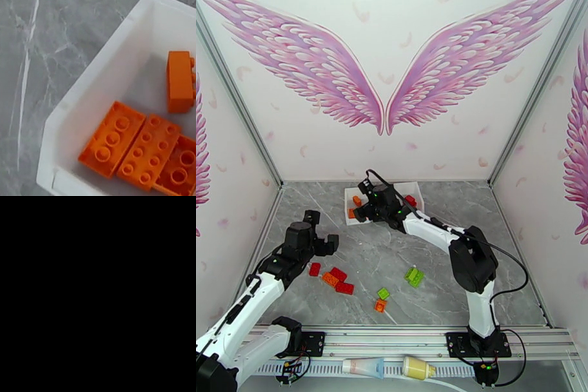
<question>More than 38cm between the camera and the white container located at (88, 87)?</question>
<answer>no</answer>
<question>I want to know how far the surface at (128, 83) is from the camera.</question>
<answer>29.2cm</answer>
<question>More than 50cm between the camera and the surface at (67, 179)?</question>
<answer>no</answer>
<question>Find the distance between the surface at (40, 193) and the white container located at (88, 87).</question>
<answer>11.5cm</answer>
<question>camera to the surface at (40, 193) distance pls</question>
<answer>26.6cm</answer>
